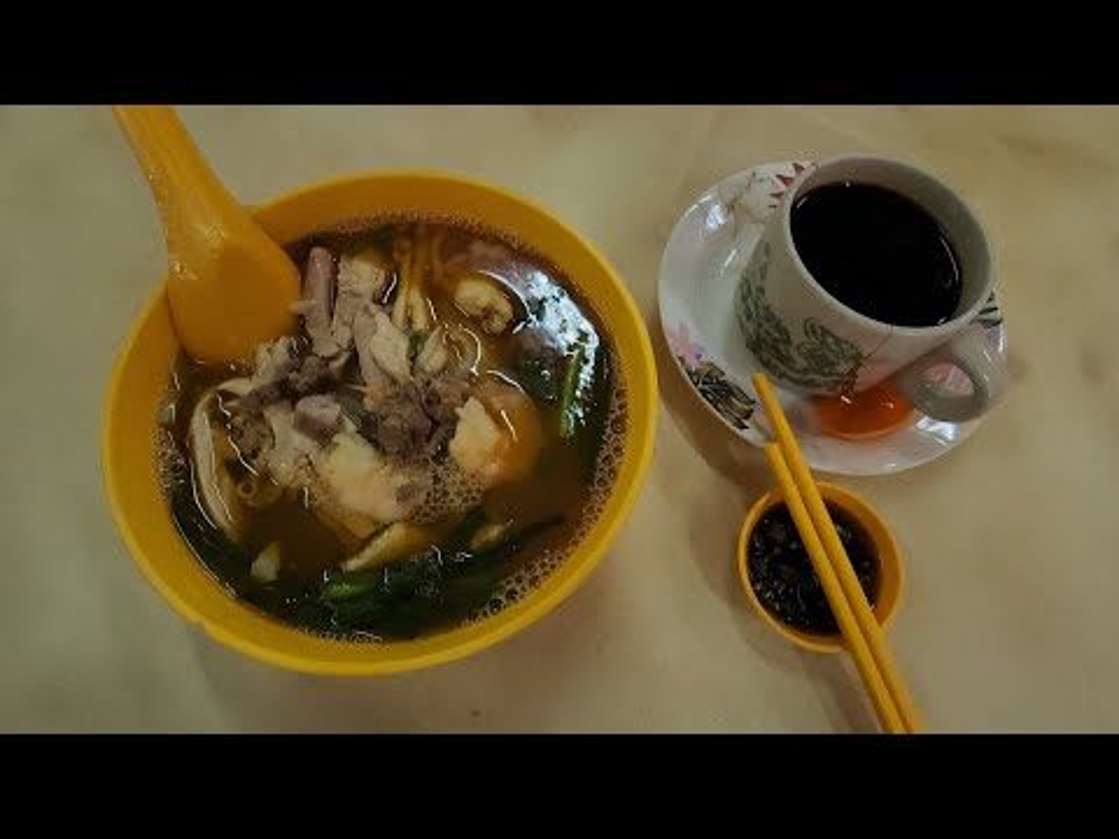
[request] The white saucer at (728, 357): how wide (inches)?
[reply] Best guess: 5.1 in.
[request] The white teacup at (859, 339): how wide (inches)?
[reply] Best guess: 3.4 in.
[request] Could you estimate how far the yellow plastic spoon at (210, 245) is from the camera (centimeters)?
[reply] Maybe 41.0 cm.
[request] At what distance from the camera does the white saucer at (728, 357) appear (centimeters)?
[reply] 46.5 cm.
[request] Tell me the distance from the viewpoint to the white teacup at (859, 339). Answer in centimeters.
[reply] Close to 40.9 cm.
